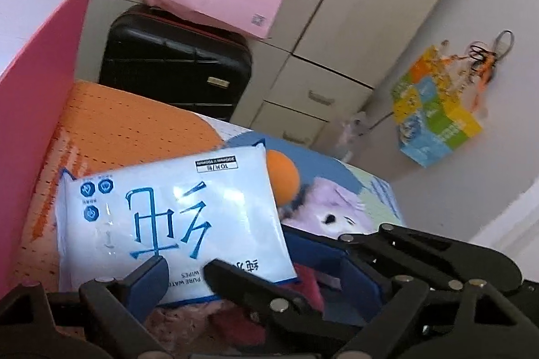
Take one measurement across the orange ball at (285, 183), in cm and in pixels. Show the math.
Actual span ≈ 3.9 cm
Endpoints: (277, 151), (290, 201)
Apparent span = √((290 − 277)² + (201 − 151)²) = 52 px
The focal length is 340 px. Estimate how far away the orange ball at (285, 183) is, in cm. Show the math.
Distance = focal length × actual span / apparent span = 340 × 3.9 / 52 = 25.5 cm
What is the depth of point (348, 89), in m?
1.09
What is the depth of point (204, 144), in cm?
28.3
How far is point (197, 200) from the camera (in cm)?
16.5
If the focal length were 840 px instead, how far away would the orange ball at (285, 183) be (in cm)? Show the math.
Distance = focal length × actual span / apparent span = 840 × 3.9 / 52 = 63.0 cm
